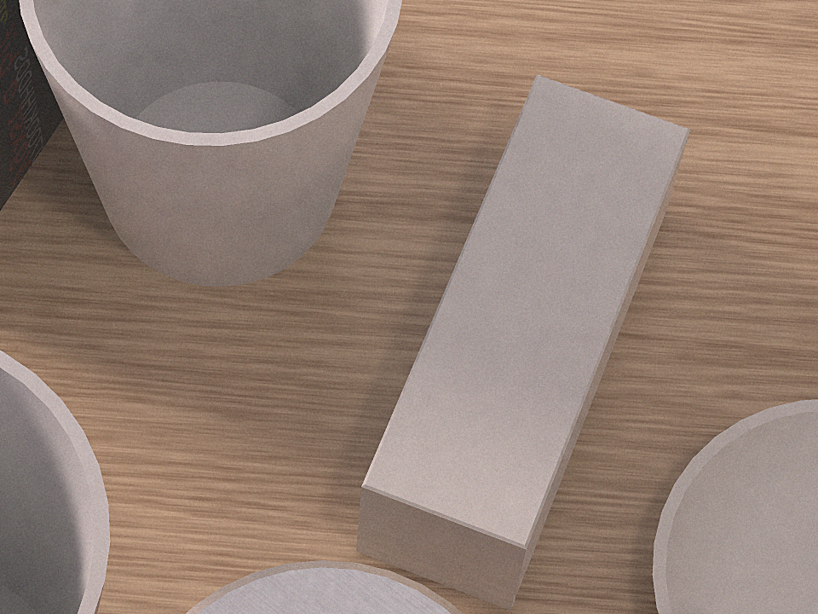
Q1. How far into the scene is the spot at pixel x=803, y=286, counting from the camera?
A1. The depth of the spot at pixel x=803, y=286 is 64.3 cm.

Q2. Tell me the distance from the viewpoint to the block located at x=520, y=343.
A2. The range from the camera to the block located at x=520, y=343 is 58.6 cm.

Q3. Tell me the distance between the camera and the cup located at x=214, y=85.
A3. Seen from the camera, the cup located at x=214, y=85 lies at a depth of 65.4 cm.

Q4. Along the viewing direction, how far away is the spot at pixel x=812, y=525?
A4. The camera sees the spot at pixel x=812, y=525 at a depth of 61.2 cm.

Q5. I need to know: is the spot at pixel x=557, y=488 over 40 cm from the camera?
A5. Yes.

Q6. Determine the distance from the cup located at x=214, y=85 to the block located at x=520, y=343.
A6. From the cup located at x=214, y=85 to the block located at x=520, y=343 it is 11.9 cm.

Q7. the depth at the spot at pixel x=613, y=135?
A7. The camera sees the spot at pixel x=613, y=135 at a depth of 60.9 cm.

